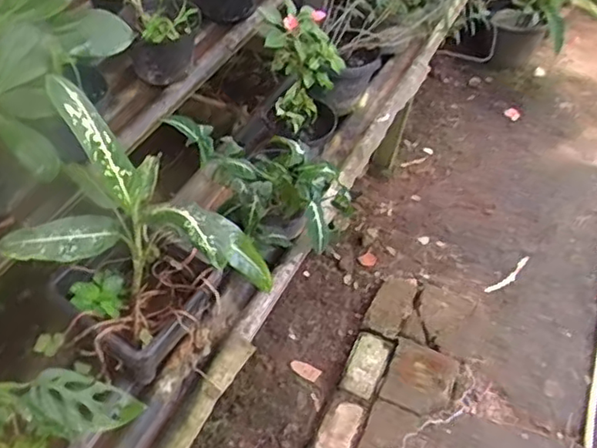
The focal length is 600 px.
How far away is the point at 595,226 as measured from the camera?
2220mm

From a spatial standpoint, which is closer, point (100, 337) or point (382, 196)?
point (100, 337)

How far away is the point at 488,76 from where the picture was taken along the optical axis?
2679 millimetres

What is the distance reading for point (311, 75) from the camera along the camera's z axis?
4.647 ft

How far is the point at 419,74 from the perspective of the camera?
1902mm

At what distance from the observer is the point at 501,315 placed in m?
1.907

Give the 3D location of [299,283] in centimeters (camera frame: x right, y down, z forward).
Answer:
(0.0, 18.7, 191.3)

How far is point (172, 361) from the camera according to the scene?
3.732 feet

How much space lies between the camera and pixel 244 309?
4.190ft

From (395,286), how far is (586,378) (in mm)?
561

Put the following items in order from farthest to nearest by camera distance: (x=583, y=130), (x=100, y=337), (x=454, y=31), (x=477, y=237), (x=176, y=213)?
1. (x=583, y=130)
2. (x=477, y=237)
3. (x=454, y=31)
4. (x=100, y=337)
5. (x=176, y=213)

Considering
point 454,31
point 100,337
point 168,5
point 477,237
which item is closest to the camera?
point 100,337

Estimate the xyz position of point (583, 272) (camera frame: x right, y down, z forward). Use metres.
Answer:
(0.898, 0.154, 2.046)

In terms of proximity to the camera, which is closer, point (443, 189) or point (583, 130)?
point (443, 189)

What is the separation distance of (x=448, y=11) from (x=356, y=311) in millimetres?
888

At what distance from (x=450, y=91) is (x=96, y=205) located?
200.4 cm

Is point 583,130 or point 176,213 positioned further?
point 583,130

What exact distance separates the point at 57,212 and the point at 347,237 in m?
1.201

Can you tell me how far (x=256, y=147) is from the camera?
160.8 cm

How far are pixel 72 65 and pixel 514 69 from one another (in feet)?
7.151

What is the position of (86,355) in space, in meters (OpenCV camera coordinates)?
(-0.367, 0.228, 1.014)

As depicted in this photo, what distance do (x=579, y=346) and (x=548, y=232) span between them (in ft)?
1.475

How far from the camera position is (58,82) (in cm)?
82.0
